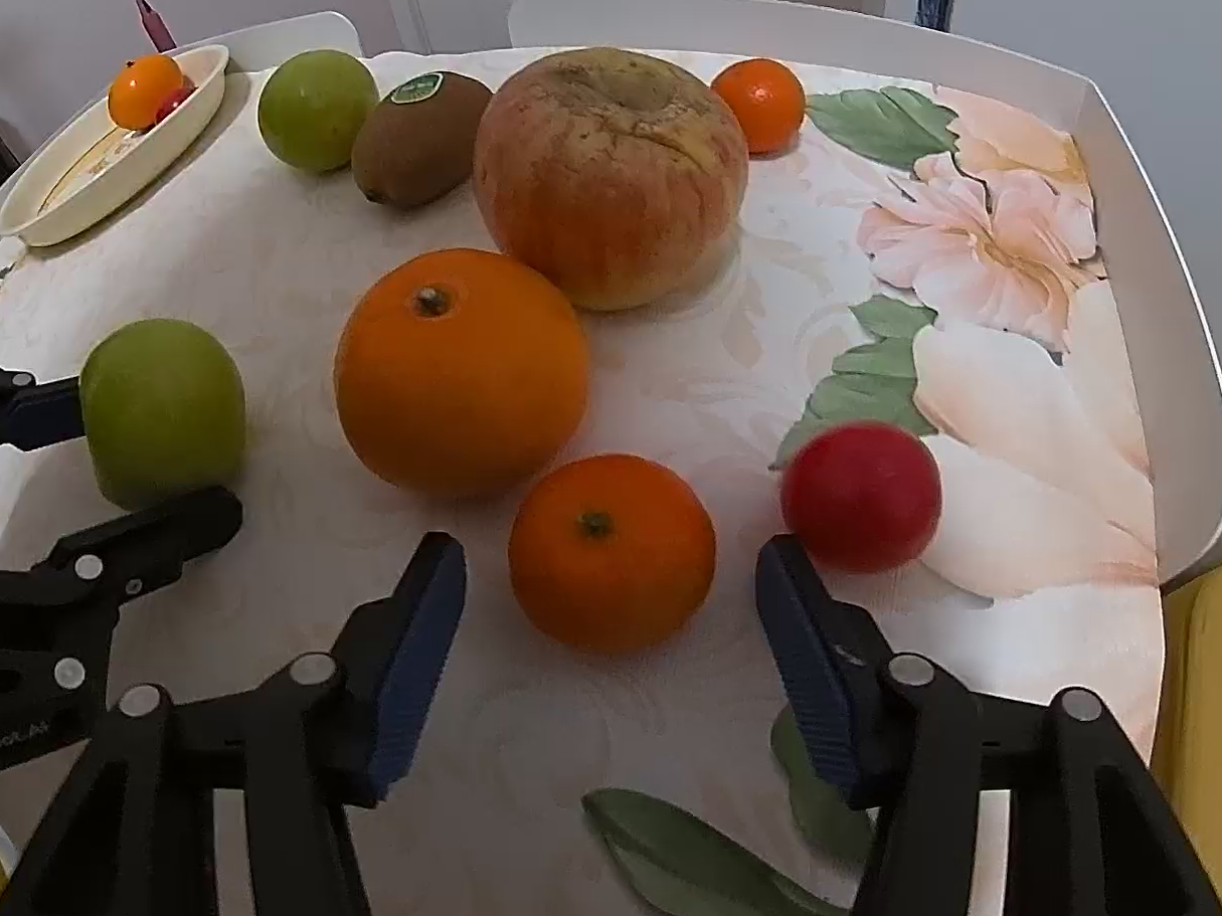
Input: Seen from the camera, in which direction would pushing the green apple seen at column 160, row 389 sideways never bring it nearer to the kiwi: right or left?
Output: Left.
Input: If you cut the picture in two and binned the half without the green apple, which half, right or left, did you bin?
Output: Right.
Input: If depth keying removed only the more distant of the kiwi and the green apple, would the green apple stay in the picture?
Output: Yes.
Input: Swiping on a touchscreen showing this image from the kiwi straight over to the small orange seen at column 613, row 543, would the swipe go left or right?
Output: Right.
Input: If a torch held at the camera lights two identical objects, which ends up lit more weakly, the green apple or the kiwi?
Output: The kiwi.
